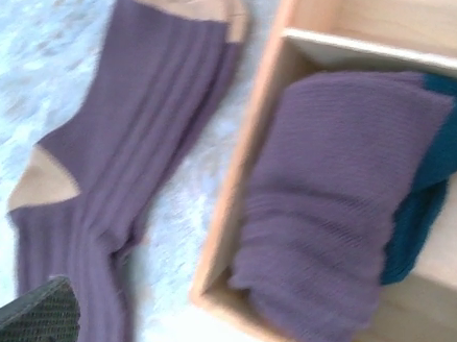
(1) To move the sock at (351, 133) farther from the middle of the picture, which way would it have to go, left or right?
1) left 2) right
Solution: 2
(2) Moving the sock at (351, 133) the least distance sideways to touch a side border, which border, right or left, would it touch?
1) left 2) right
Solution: 2
